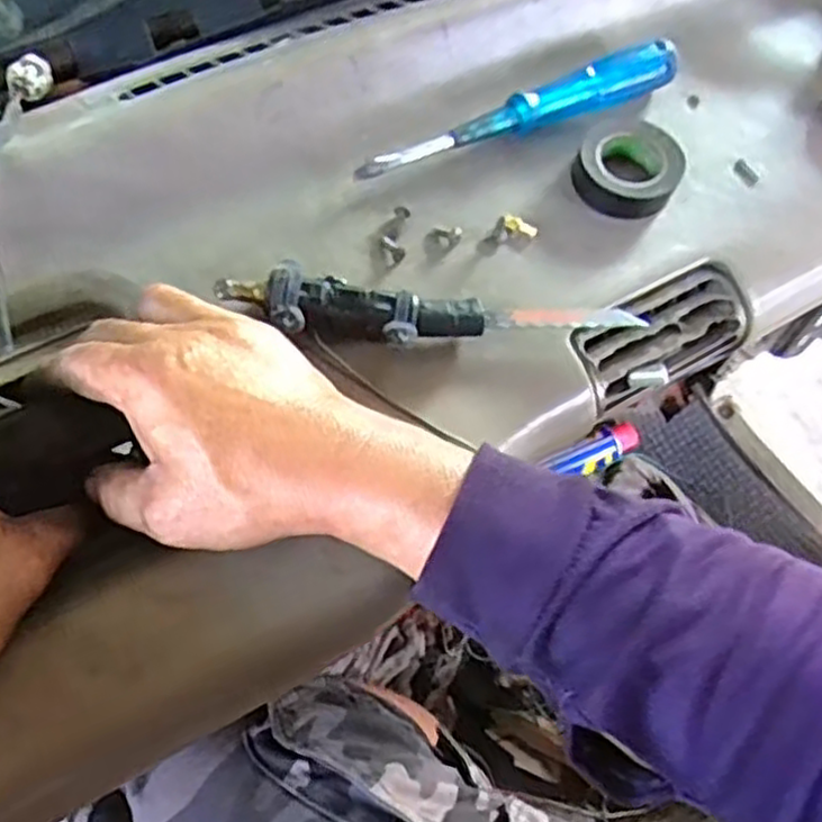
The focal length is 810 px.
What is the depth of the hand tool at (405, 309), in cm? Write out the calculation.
Edges: (268, 273), (646, 325)
Real span across the line of sight ≈ 17.9 cm
Span in the image = √((646 - 268)² + (325 - 273)²) = 382 px
Depth = focal length · real span / span in the image = 810 · 17.9 / 382 = 38.0 cm
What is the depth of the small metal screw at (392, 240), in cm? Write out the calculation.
Edges: (397, 206), (389, 267)
Real span across the line of sight ≈ 3.2 cm
Span in the image = √((397 - 389)² + (267 - 206)²) = 62 px
Depth = focal length · real span / span in the image = 810 · 3.2 / 62 = 41.8 cm
